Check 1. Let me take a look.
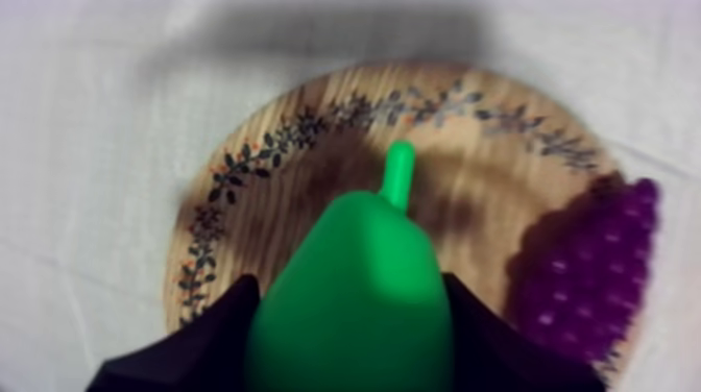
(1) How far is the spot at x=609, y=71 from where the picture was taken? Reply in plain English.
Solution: Close to 0.207 m.
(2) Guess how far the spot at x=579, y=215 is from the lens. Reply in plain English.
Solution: 0.205 m or so.
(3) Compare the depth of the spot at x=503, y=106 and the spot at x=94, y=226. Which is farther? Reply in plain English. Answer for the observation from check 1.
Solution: The spot at x=94, y=226, I'd say.
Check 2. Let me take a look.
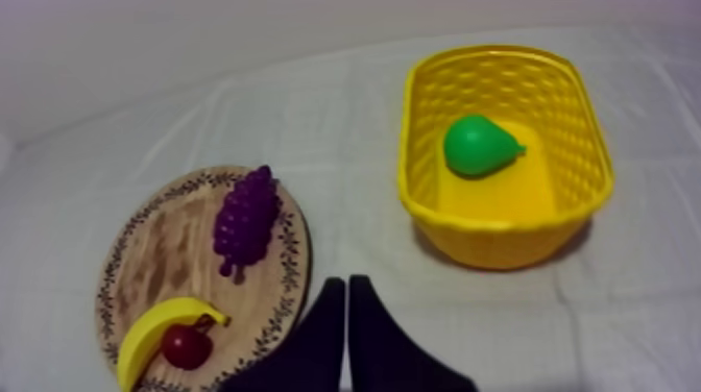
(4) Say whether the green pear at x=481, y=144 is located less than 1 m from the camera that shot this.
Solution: Yep.
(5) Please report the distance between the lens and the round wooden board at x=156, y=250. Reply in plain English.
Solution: It's 0.470 m away.
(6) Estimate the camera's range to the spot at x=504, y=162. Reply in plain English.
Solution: Somewhere near 0.428 m.
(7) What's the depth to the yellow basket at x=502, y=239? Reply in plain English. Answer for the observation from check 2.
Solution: Around 0.299 m.
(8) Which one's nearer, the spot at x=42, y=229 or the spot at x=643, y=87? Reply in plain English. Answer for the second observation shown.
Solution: The spot at x=643, y=87 is closer to the camera.
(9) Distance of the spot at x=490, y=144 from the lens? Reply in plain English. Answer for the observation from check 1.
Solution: I'd say 0.208 m.
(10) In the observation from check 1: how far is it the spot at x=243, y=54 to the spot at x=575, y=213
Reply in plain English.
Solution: ~0.207 m
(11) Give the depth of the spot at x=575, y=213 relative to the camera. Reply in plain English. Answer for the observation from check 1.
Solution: Around 0.207 m.
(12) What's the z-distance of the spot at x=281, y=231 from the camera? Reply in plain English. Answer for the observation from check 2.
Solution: It's 0.434 m away.
